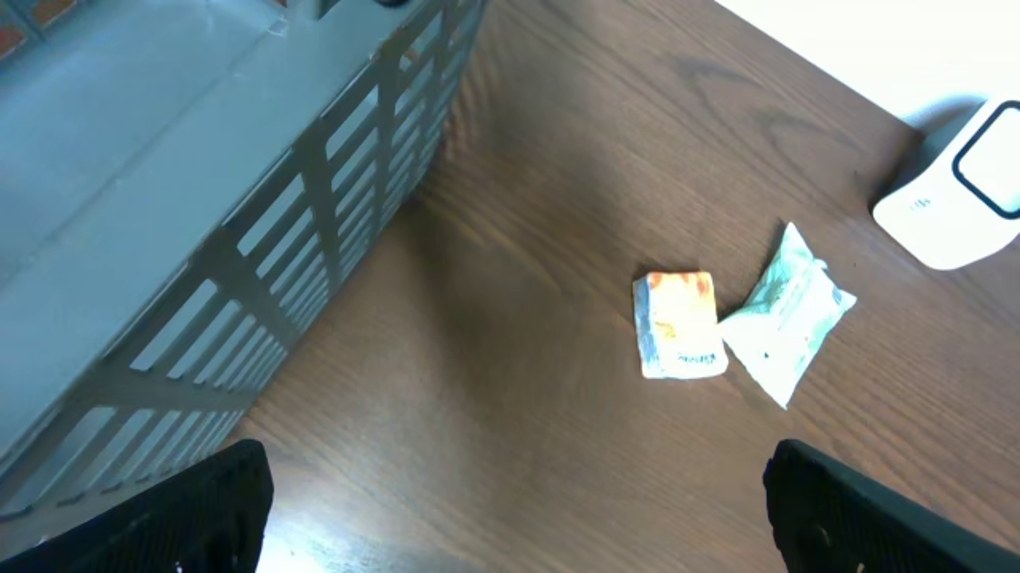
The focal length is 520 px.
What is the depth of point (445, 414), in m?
0.340
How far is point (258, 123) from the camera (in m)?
0.087
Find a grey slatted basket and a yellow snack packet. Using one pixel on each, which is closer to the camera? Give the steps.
Grey slatted basket: at (203, 315), depth ≈ 14.3 cm
Yellow snack packet: at (674, 295), depth ≈ 37.0 cm
Depths: 14.3 < 37.0
Closer: grey slatted basket
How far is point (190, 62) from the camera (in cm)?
34.7
